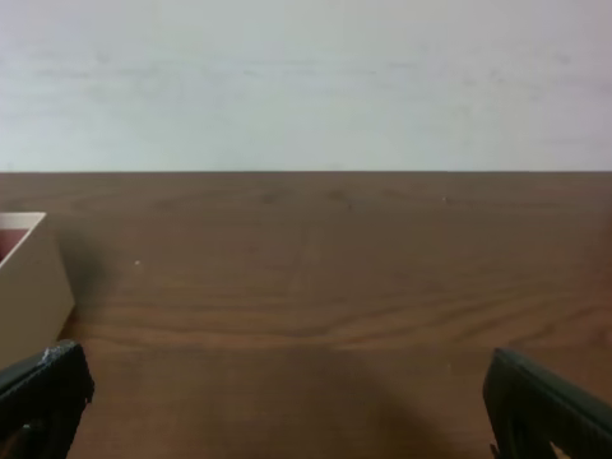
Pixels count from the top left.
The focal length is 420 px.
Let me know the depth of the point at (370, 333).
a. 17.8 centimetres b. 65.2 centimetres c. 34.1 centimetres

c. 34.1 centimetres

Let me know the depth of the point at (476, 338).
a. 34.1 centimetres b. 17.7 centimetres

a. 34.1 centimetres

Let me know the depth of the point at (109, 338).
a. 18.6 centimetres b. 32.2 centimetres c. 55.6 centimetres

b. 32.2 centimetres

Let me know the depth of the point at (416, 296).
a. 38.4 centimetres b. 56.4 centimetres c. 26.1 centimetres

a. 38.4 centimetres

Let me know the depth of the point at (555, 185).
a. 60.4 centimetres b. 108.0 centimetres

a. 60.4 centimetres

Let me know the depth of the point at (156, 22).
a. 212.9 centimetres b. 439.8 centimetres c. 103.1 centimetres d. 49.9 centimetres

d. 49.9 centimetres

